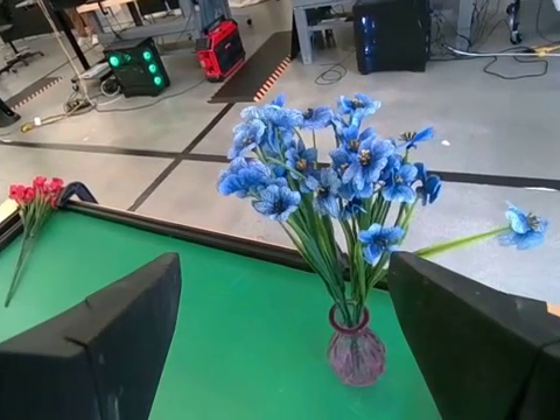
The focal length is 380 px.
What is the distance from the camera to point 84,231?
758 mm

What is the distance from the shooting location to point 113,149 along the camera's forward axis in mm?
2882

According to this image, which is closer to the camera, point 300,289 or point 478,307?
point 478,307

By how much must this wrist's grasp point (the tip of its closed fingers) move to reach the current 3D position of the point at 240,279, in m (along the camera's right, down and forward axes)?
(-0.061, 0.086, 0.461)

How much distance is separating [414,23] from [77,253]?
247.1 cm

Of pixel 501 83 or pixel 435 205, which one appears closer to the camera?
pixel 435 205

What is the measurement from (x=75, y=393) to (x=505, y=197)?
6.239 ft

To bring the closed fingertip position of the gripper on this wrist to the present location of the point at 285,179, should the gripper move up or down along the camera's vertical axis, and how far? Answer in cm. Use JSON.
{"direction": "up", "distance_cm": 4.2}

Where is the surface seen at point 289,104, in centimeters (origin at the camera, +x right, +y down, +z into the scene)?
(6.5, -75.8, 273.4)

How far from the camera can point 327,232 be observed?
323mm

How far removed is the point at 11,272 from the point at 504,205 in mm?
1747

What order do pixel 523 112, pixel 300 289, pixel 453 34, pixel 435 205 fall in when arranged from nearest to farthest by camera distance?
pixel 300 289
pixel 435 205
pixel 523 112
pixel 453 34

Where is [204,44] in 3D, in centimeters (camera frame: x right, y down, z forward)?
(-64.0, -139.8, 315.0)

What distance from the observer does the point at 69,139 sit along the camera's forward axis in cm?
325.0

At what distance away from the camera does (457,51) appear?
261.5 centimetres

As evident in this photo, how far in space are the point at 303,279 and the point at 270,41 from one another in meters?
3.70

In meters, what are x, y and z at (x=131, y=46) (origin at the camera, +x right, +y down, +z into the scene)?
(-1.316, -1.450, 3.224)

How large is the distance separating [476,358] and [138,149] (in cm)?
296.6

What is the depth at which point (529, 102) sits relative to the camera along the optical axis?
7.006 ft

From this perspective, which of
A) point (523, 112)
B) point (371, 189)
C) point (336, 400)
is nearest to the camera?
point (371, 189)

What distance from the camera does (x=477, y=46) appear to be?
8.663 feet

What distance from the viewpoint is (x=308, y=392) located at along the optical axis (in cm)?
42.6

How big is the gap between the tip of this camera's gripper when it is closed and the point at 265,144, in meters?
0.18

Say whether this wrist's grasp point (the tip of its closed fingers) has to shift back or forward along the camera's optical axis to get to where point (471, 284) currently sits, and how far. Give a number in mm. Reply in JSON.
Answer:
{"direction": "back", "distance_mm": 24}

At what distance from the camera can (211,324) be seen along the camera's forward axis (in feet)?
1.71

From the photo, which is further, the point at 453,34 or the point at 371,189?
the point at 453,34

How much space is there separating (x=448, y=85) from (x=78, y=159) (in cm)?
272.7
